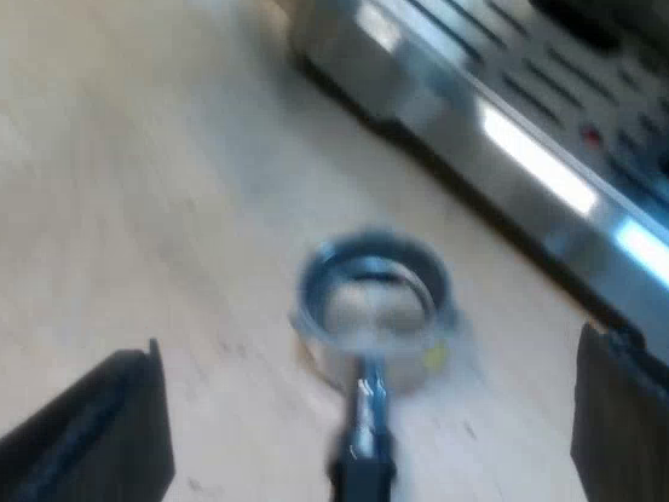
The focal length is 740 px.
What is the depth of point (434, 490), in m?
0.277
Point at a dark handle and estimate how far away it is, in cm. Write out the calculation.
Location: (361, 480)
Edge pixels: (333, 488), (390, 488)
Apparent size = 390 - 333 = 57 px
Physical size ≈ 1.9 cm
Distance from the camera = focal length · physical size / apparent size = 740 · 1.9 / 57 = 24.7 cm
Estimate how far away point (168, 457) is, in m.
0.112
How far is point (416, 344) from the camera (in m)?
0.268
